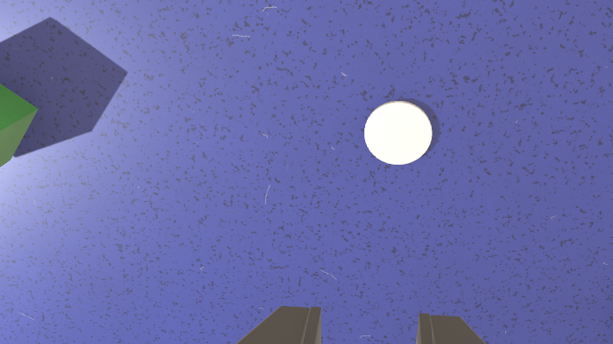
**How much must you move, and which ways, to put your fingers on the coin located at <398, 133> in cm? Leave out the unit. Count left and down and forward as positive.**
(-0.7, -0.2, +10.7)

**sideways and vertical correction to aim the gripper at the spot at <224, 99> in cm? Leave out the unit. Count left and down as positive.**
(+5.9, -1.4)

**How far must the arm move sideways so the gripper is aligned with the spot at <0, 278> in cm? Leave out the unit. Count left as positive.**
+17.8

